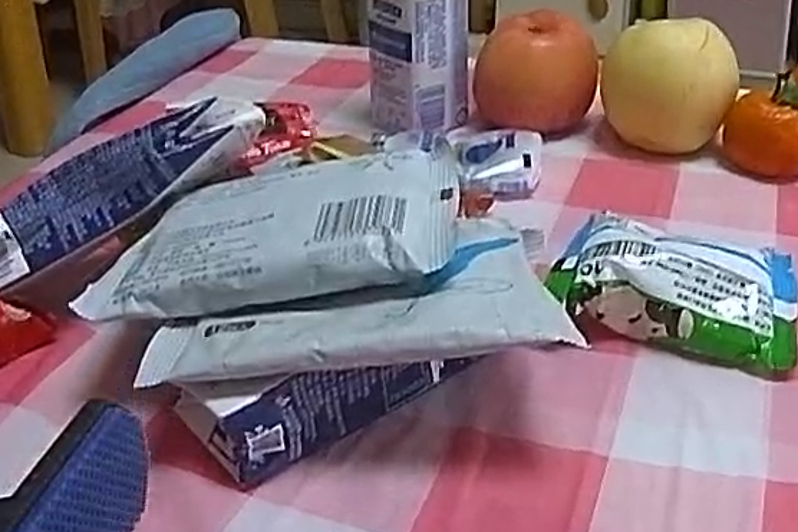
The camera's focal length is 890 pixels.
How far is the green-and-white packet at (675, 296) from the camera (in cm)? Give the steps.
Real span ≈ 4.7 cm
Edge pixels: (665, 349), (688, 235)
Span in pixels = √((688 − 665)² + (349 − 235)²) = 116 px
Distance from the camera = focal length × real span / span in pixels = 890 × 4.7 / 116 = 36.1 cm
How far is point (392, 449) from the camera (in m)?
0.297
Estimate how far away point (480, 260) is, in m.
0.298
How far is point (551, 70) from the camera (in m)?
0.506
